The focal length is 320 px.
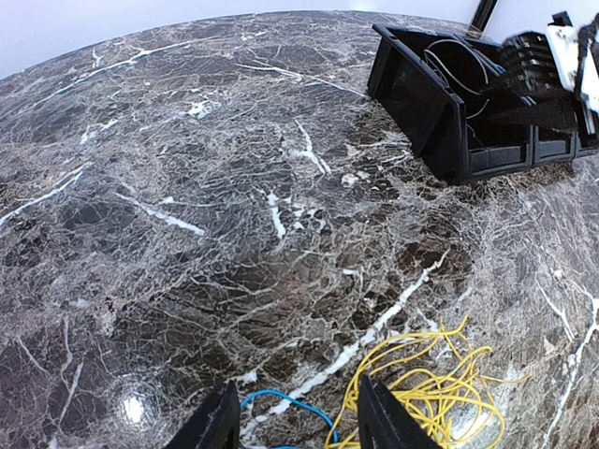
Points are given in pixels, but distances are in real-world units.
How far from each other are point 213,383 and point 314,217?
13.4 centimetres

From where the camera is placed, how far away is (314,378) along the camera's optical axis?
6.85 inches

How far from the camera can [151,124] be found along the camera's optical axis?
0.894 feet

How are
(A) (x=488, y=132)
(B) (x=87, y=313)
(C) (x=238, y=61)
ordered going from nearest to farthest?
1. (B) (x=87, y=313)
2. (A) (x=488, y=132)
3. (C) (x=238, y=61)

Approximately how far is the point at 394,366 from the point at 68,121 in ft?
1.213

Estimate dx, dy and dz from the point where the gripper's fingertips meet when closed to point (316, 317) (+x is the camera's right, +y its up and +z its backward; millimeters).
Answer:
(13, -3, -102)

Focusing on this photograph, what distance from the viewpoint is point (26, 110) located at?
0.277 m

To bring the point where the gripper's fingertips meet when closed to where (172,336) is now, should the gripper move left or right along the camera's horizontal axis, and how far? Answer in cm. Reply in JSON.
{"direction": "left", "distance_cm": 7.4}

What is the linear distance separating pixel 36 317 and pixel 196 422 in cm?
18.2

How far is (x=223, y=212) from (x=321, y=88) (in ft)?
0.627

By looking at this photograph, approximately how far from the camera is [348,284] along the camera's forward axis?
0.209 m

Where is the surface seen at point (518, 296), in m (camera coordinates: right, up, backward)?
(0.187, -0.059, -0.215)

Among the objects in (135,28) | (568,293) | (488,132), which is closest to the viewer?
(568,293)

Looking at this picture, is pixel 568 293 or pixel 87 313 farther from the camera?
pixel 568 293

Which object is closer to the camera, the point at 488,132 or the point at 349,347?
the point at 349,347

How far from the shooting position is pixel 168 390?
0.160 meters

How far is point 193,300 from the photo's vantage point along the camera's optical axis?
0.629 ft

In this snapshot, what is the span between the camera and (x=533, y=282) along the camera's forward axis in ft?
0.736

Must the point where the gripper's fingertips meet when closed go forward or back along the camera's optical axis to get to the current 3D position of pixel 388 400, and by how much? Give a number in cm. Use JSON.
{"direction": "back", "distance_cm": 1.7}

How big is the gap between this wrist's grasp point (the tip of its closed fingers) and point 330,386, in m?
0.091

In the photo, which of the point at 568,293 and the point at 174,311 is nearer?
the point at 174,311

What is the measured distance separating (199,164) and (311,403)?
195 millimetres

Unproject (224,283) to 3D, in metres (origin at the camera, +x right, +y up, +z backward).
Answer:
(-0.043, -0.037, -0.200)

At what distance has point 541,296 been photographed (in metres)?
0.217

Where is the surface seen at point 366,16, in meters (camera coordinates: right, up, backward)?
(0.136, 0.382, -0.490)

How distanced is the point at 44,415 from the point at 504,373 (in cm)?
31.3

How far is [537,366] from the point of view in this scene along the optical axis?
183 millimetres
